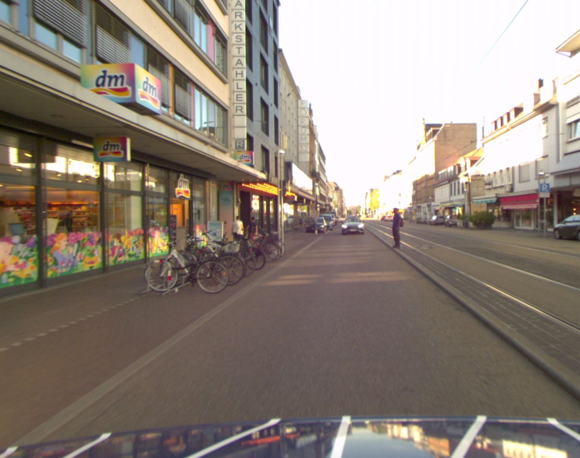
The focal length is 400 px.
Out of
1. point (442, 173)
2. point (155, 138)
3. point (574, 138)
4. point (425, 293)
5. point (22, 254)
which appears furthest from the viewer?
point (442, 173)

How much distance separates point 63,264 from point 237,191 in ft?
44.9

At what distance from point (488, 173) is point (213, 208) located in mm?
37828

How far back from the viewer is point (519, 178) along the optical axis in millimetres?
36275

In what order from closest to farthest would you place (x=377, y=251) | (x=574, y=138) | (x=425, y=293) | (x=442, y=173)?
(x=425, y=293)
(x=377, y=251)
(x=574, y=138)
(x=442, y=173)

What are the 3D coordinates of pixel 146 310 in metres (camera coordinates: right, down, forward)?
(-2.50, 1.48, 7.81)

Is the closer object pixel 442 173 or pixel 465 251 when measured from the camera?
pixel 465 251

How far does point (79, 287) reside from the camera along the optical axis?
1009cm

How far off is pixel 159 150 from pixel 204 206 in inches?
288

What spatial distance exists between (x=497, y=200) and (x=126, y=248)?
40.7m

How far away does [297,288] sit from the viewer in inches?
375

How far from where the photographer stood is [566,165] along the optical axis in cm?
2709

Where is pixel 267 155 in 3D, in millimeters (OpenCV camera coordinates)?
(-1408, -5667, 31075)

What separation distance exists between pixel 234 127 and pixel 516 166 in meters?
29.3

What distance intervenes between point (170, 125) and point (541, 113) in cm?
3145

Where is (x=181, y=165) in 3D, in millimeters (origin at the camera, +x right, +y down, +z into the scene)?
(-3695, -2267, 14885)

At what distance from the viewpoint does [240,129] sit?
22.0m

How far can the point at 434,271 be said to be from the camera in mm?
10516

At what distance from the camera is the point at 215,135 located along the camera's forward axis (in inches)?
771

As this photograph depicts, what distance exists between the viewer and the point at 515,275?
940 centimetres

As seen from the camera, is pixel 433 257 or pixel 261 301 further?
pixel 433 257

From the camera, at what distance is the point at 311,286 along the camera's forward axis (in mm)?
9696

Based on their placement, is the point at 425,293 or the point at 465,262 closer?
the point at 425,293
